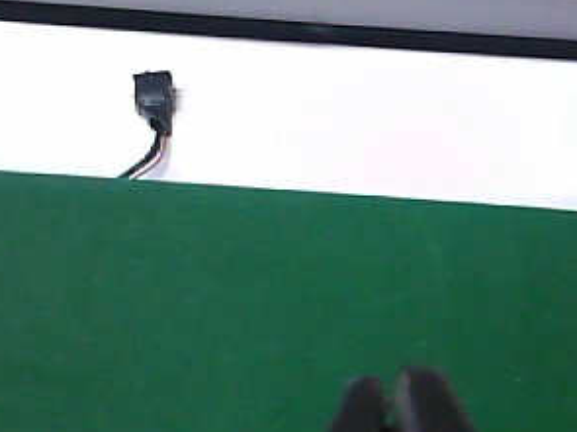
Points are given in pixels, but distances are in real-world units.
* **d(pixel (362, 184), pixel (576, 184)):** 10.8cm
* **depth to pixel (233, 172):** 50.5cm
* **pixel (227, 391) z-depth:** 34.0cm
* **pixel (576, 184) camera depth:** 47.5cm
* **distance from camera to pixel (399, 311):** 35.3cm
